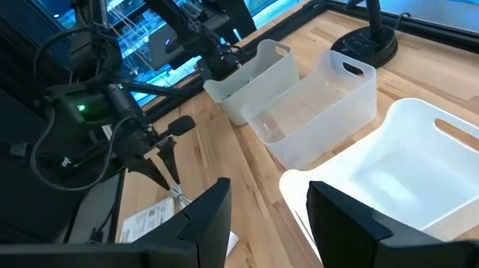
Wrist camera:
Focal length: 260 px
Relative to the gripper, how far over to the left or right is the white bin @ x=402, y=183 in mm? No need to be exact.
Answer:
right by 182 mm
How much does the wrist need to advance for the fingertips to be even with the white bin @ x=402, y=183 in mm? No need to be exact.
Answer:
about 188 mm
